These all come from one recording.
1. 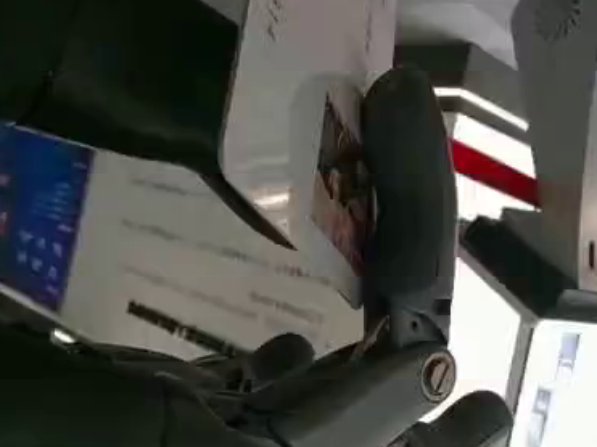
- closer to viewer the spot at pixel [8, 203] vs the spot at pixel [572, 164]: spot at pixel [572, 164]
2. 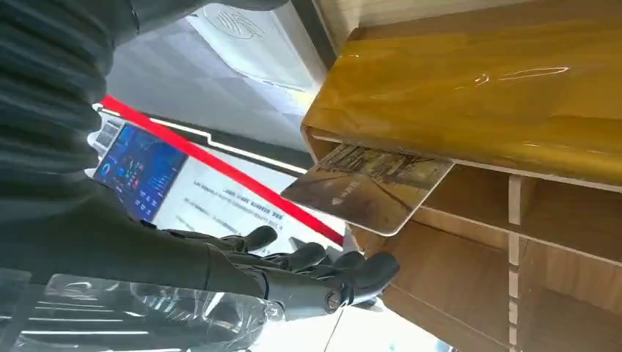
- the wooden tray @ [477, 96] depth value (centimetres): 11
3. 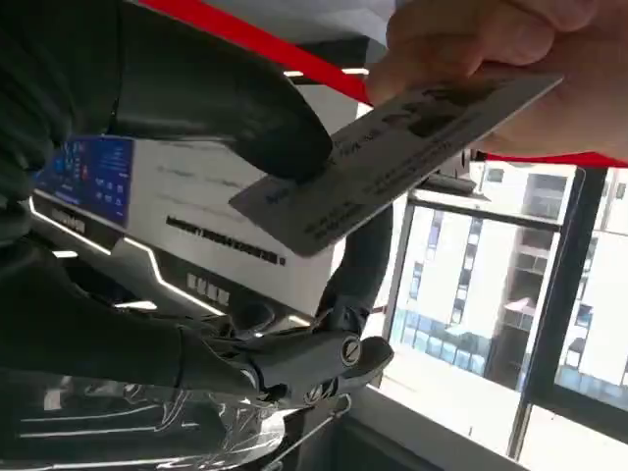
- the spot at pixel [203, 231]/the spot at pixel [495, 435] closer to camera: spot at pixel [495, 435]
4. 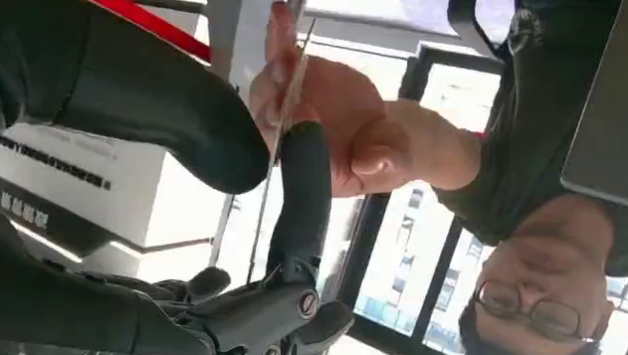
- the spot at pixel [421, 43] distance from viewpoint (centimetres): 326
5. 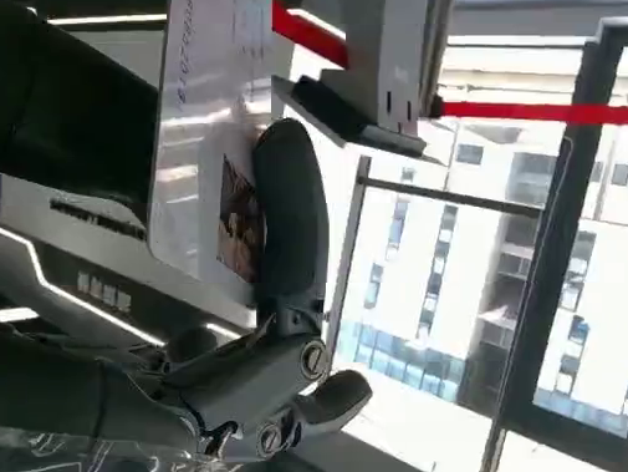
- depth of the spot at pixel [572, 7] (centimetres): 295
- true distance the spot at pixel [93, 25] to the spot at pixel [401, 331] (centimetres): 312
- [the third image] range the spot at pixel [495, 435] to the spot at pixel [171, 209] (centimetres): 351
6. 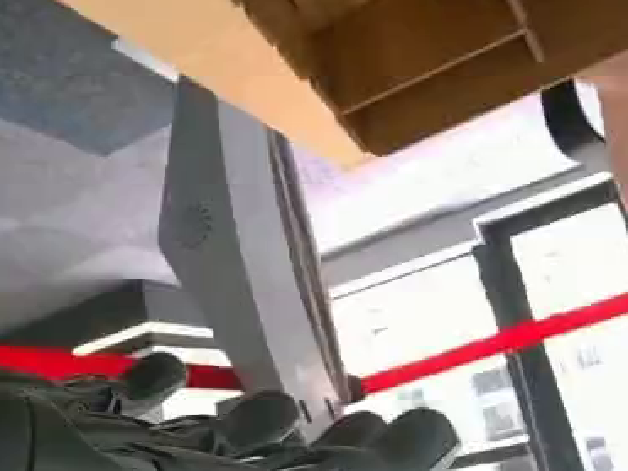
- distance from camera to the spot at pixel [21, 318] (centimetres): 343
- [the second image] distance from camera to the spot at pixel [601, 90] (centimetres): 9
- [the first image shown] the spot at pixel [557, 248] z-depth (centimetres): 112
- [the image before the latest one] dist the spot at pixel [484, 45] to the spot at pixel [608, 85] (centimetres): 73
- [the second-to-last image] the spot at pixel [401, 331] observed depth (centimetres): 375
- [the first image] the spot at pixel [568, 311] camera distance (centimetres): 105
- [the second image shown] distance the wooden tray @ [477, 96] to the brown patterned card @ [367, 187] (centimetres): 5
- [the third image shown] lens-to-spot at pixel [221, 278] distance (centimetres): 378
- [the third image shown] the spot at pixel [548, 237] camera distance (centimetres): 313
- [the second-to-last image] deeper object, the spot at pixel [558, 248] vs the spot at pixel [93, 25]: spot at pixel [93, 25]
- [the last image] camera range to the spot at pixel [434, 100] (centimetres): 37
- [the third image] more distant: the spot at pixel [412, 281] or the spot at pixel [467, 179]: spot at pixel [412, 281]
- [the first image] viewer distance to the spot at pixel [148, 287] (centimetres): 429
